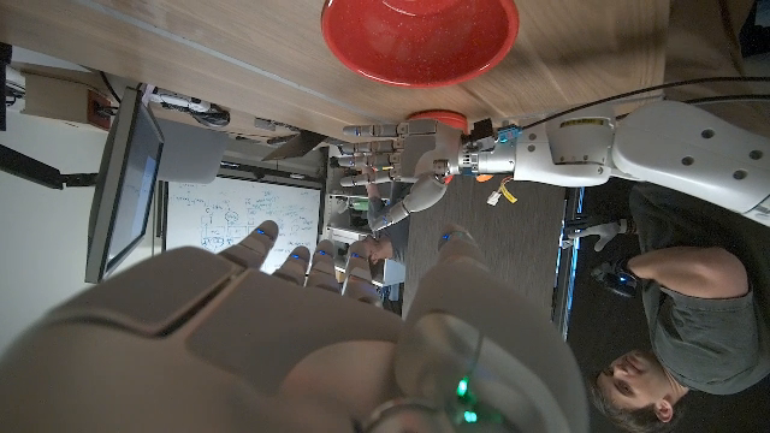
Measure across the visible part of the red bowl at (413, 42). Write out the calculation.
Real size ≈ 15.9 cm
Edges: (327, 43), (511, 43)
Apparent size = 511 − 327 = 184 px
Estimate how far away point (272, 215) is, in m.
2.26
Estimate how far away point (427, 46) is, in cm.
28.5
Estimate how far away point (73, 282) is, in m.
1.70
